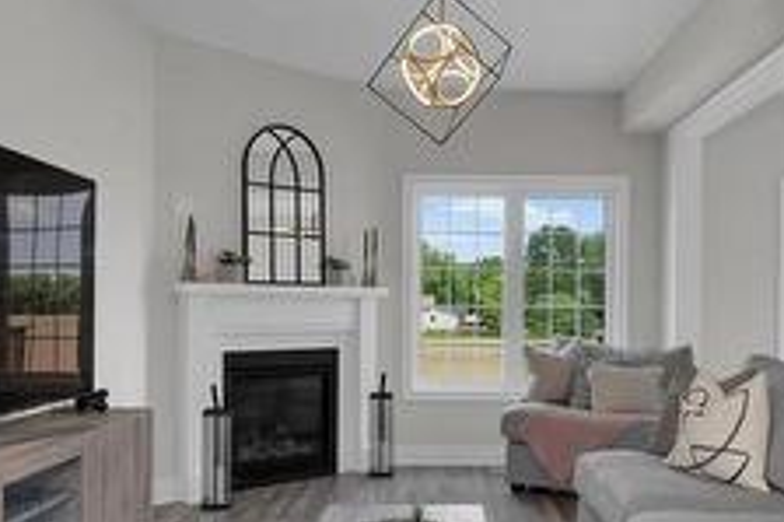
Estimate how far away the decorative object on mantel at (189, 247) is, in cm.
532.0
